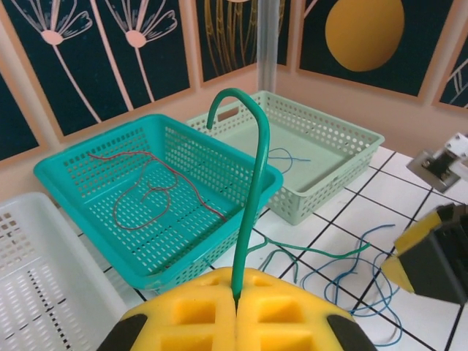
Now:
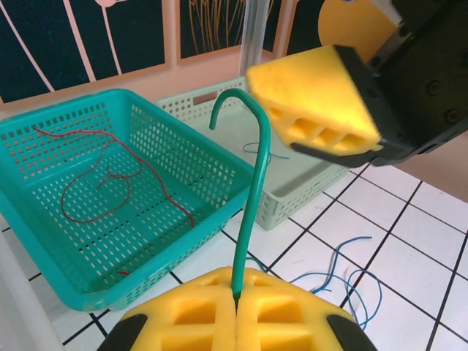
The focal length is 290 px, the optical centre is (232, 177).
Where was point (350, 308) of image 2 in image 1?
[376, 288]
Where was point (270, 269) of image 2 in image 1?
[300, 259]
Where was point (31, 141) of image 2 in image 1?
[86, 165]
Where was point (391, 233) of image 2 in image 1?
[414, 220]
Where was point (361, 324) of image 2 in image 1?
[388, 302]
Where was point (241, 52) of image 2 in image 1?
[257, 69]
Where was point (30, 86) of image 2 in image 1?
[82, 120]
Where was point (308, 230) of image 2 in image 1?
[333, 223]
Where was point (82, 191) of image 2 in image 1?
[129, 204]
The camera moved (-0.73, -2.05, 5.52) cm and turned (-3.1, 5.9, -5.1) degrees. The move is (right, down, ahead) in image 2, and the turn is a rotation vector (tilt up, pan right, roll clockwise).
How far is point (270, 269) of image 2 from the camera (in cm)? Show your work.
In image 1: (300, 259)
Lens distortion: small
Corrected for the turn = (300, 259) rotated by (3.1, -5.9, 5.1) degrees = (262, 245)
Parallax in y = 245 - 269 = -24 px
Pixels from centre = 245 - 177 = 68 px
Depth = (focal length * move down - pixels from centre * move ahead) / parallax = (290 * (-2.05) - 68 * 5.52) / (-24) = (-594.5 - 375.36) / (-24) = -969.86 / (-24) = 40.4 cm
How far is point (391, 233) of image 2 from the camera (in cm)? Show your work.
In image 1: (414, 220)
Lens distortion: small
Corrected for the turn = (414, 220) rotated by (3.1, -5.9, 5.1) degrees = (370, 216)
Parallax in x = 370 - 391 = -21 px
Pixels from centre = 370 - 232 = 138 px
Depth = (focal length * move right - pixels from centre * move ahead) / parallax = (290 * (-0.73) - 138 * 5.52) / (-21) = (-211.7 - 761.76) / (-21) = -973.46 / (-21) = 46.4 cm
